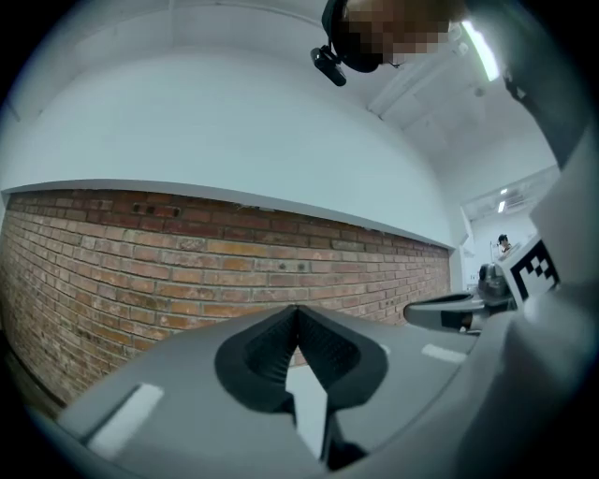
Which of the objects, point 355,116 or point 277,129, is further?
point 355,116

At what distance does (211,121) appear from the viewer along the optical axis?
0.419m

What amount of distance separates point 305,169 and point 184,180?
441 millimetres

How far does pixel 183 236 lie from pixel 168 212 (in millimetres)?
123

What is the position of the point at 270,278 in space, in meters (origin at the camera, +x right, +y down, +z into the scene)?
(-0.112, 0.155, 0.538)

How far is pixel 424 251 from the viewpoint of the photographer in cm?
113.6

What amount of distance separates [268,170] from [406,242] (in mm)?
1166

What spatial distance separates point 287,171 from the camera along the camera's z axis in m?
0.506

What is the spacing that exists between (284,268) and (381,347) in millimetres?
537

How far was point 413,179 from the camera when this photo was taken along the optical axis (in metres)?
1.062

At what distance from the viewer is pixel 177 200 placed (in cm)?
44.9

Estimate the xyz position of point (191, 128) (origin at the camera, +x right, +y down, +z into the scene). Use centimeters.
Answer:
(-41.4, -42.9, 38.1)

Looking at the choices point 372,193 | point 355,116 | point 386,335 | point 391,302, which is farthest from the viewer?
point 355,116

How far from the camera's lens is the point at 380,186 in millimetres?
748

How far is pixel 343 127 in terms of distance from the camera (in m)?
0.761

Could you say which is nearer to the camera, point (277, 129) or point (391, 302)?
point (277, 129)

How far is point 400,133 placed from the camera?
133.8cm

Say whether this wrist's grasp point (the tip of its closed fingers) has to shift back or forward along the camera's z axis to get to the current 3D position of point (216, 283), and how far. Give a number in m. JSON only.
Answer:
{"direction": "forward", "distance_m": 0.347}

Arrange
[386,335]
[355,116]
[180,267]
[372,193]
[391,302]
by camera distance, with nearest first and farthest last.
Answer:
[386,335] → [180,267] → [372,193] → [391,302] → [355,116]

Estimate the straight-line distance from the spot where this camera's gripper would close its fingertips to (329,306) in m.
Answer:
0.582

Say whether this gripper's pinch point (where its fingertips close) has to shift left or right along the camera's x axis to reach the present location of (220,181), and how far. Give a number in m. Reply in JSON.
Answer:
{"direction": "left", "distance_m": 0.257}

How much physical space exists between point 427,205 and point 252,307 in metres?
1.662

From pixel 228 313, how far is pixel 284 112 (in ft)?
3.131

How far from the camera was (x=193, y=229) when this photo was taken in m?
0.460

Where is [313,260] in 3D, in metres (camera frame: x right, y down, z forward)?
(0.067, 0.097, 0.627)

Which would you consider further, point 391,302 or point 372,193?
point 391,302

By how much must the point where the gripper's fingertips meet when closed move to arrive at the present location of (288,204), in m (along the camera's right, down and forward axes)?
(-0.044, -0.183, 0.402)
